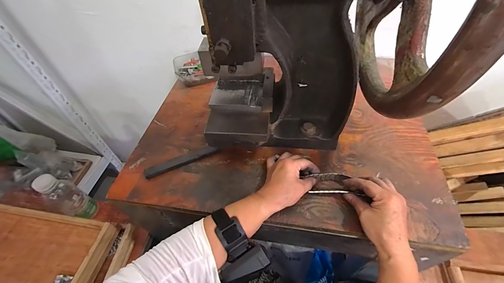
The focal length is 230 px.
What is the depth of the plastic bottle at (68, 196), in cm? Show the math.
Opposite edges: (38, 176), (92, 217)
Real span ≈ 16.8 cm
Apparent span = √((92 - 38)² + (217 - 176)²) = 68 px
Depth = focal length · real span / apparent span = 230 · 16.8 / 68 = 56.8 cm
